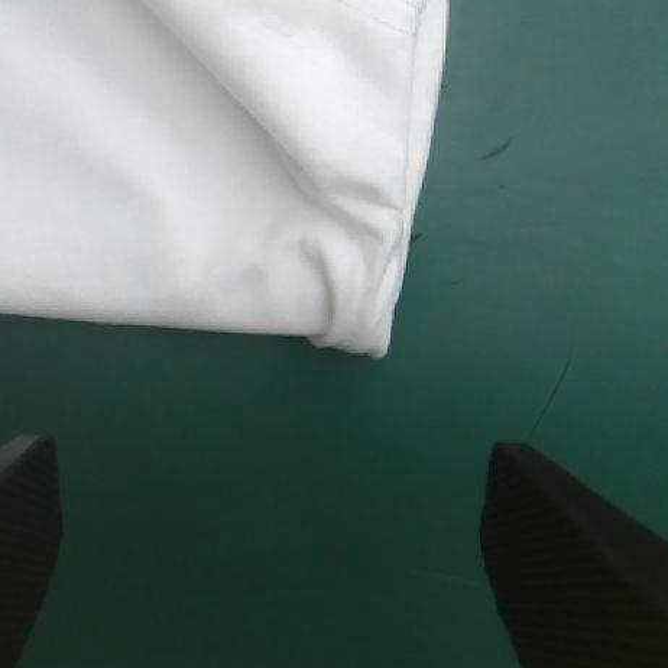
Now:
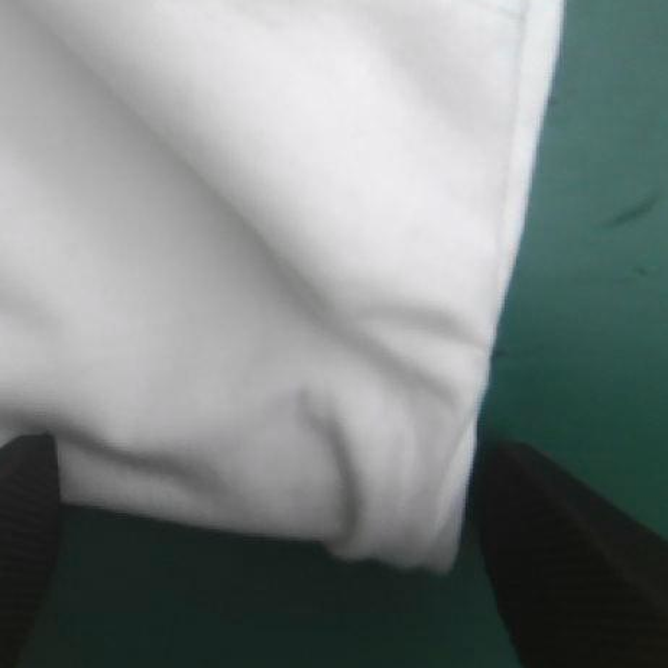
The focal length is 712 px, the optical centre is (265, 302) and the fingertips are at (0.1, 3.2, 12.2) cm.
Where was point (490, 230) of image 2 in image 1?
[400, 145]
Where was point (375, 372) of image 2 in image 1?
[339, 223]
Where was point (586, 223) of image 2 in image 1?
[467, 158]
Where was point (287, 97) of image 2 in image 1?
[291, 69]
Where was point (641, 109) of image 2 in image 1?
[498, 90]
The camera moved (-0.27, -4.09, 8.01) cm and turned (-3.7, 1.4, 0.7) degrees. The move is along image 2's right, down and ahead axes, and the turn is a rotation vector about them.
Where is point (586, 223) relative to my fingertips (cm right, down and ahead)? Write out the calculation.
Same point in image 1: (467, 158)
Lens distortion: small
With the camera's turn undone = (467, 158) rotated by (3.7, -1.4, -0.7) degrees = (449, 108)
Parallax in x = 449 - 586 = -137 px
Pixels from centre = 449 - 265 = 184 px
Depth = (focal length * move right - pixels from centre * move ahead) / parallax = (712 * (-0.27) - 184 * 8.01) / (-137) = (-192.24 - 1473.84) / (-137) = -1666.08 / (-137) = 12.2 cm
Right of the camera = (x - centre x) * depth / focal length = (586 - 265) * 12.2 / 712 = 5.5 cm
Down from the camera = (y - centre y) * depth / focal length = (223 - 302) * 12.2 / 712 = -1.4 cm
Offset = (right, down, depth) - fingertips = (5.5, -1.4, 12.2) - (0.1, 3.2, 12.2) = (5.4, -4.6, 0.0) cm
Between the fingers? no
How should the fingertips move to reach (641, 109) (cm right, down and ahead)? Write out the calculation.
Same point in image 1: (498, 90)
Lens distortion: small
With the camera's turn undone = (498, 90) rotated by (3.7, -1.4, -0.7) degrees = (481, 38)
Parallax in x = 481 - 641 = -160 px
Pixels from centre = 481 - 265 = 216 px
Depth = (focal length * move right - pixels from centre * move ahead) / parallax = (712 * (-0.27) - 216 * 8.01) / (-160) = (-192.24 - 1730.16) / (-160) = -1922.4 / (-160) = 12.0 cm
Right of the camera = (x - centre x) * depth / focal length = (641 - 265) * 12.0 / 712 = 6.3 cm
Down from the camera = (y - centre y) * depth / focal length = (109 - 302) * 12.0 / 712 = -3.3 cm
Offset = (right, down, depth) - fingertips = (6.3, -3.3, 12.0) - (0.1, 3.2, 12.2) = (6.2, -6.5, -0.2) cm
Between the fingers? no
